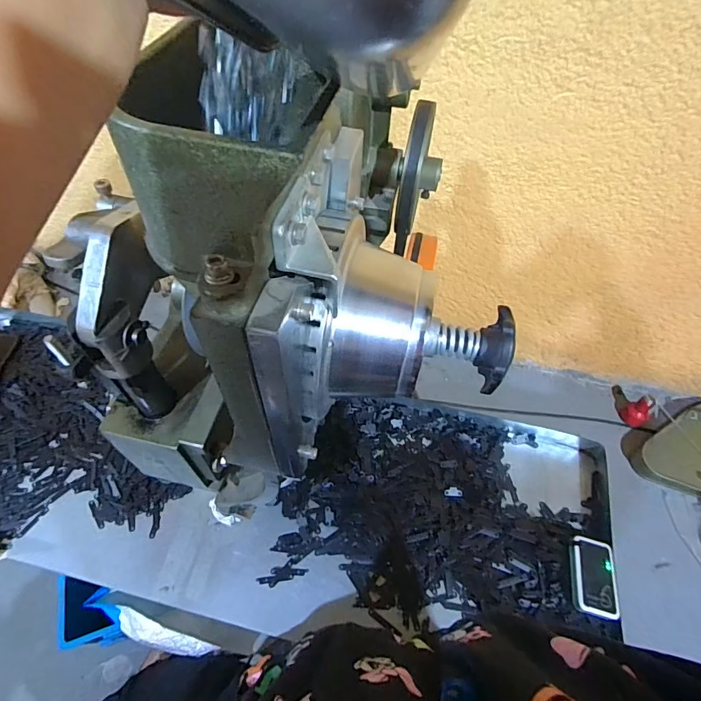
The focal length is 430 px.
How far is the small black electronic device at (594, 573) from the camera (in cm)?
60.9
